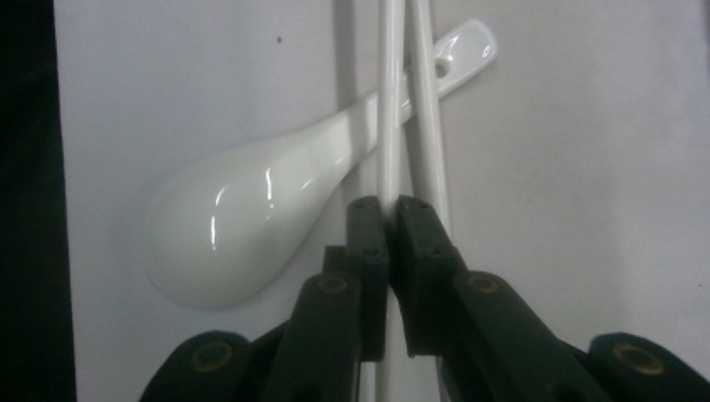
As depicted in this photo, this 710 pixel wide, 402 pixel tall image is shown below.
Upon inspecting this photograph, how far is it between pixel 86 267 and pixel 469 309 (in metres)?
0.116

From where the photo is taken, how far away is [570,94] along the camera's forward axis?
0.451 ft

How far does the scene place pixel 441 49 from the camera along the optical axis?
126mm

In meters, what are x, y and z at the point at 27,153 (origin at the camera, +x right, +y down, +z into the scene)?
(-0.102, -0.015, 0.112)

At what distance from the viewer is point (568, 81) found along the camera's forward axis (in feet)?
0.451

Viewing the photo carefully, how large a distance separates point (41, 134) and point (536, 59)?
0.561 ft

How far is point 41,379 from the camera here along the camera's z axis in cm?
11.3

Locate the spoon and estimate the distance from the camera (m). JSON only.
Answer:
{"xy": [241, 218], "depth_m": 0.112}

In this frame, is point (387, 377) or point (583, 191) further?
point (583, 191)

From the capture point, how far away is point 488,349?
0.054 m

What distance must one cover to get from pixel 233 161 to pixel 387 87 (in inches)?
2.13

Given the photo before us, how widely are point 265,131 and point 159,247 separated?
0.049m

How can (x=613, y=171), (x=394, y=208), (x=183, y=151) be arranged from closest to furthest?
(x=394, y=208)
(x=183, y=151)
(x=613, y=171)

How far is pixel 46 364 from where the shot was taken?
11.3cm

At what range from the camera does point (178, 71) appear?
0.119 metres

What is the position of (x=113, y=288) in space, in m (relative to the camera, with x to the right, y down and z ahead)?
(-0.077, 0.028, 0.115)

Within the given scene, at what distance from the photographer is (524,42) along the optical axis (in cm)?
13.6

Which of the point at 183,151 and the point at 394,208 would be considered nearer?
the point at 394,208
